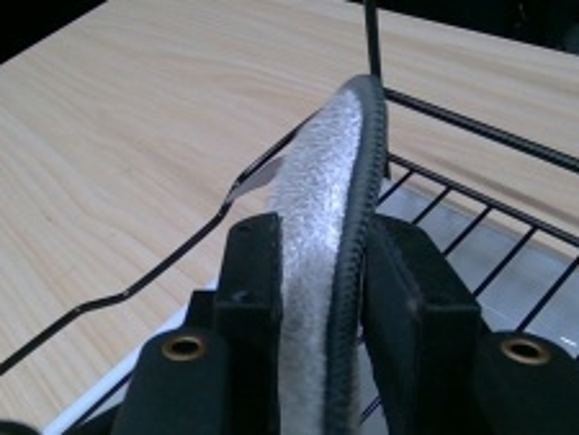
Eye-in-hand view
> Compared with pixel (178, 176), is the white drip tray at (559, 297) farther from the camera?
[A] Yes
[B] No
B
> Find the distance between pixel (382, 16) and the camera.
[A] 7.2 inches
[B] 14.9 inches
B
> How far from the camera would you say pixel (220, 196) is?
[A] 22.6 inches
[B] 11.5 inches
B
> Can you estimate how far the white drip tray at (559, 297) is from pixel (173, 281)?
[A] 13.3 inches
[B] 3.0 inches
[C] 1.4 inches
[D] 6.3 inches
D
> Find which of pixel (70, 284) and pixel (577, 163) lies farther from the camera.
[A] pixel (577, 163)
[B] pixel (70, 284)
B
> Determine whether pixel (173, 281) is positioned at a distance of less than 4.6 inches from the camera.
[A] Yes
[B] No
B
